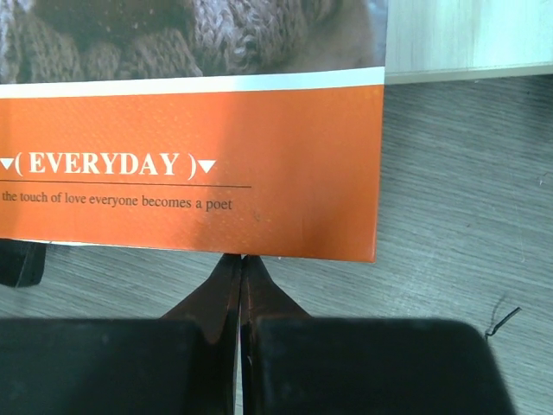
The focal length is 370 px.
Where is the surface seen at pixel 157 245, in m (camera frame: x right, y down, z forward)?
(-0.038, 0.012, 0.116)

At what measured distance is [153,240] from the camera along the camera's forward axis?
0.379ft

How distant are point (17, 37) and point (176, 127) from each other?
0.203ft

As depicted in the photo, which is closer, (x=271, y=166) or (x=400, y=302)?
(x=271, y=166)

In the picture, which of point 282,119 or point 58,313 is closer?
point 282,119

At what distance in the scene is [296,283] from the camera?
0.215 m

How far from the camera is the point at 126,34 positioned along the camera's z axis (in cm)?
11.1

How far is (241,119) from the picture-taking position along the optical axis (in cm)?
10.9

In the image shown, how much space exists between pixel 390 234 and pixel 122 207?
144 millimetres

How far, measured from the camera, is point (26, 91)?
0.116 meters

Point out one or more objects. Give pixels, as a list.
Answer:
- small black thread (504, 321)

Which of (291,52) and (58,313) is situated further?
(58,313)

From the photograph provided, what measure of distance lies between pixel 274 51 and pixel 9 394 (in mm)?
100

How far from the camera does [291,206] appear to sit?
0.110m

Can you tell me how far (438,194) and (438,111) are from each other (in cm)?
4.3

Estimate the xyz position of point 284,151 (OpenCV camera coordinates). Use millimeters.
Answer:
(2, -16, 108)

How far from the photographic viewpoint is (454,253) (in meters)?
0.204

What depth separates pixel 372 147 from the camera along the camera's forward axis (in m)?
0.106
